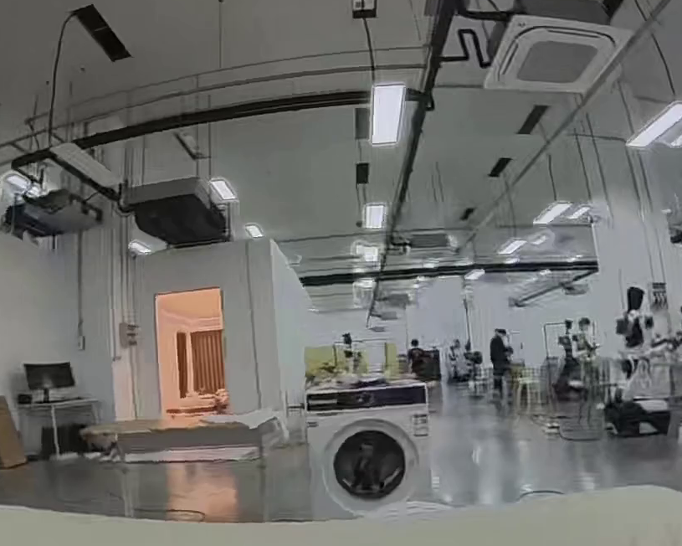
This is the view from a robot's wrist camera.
From the lens, the spot at (369,522) is about 1.00m away.
The direct distance between the spot at (164,386) and the spot at (369,522) works out to 6.79m.
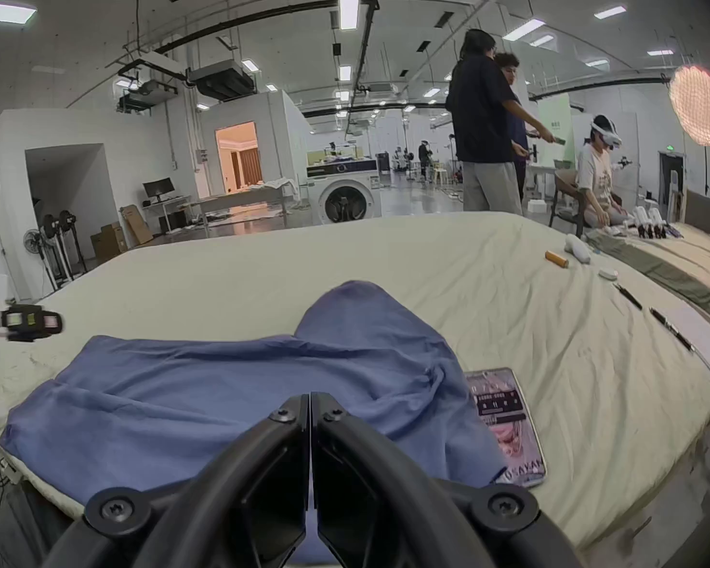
From the lens, the spot at (163,189) is about 4.89m away.
The direct distance between the spot at (163,189) and the spot at (462,125) works out to 6.16m.
